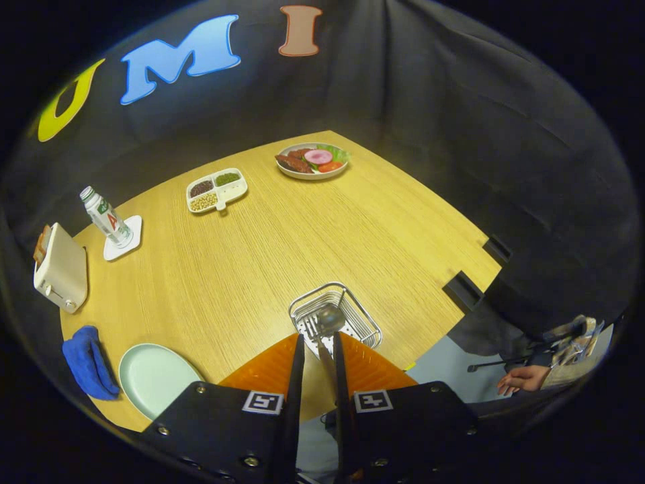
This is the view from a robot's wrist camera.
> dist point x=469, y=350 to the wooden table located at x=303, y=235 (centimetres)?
109.6 cm
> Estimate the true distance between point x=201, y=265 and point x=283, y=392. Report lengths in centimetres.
36.1 cm
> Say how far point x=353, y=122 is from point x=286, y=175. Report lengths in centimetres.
46.7 cm
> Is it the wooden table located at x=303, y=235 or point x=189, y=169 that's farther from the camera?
point x=189, y=169
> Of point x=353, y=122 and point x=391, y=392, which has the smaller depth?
point x=391, y=392
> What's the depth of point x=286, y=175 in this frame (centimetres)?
56.3 cm
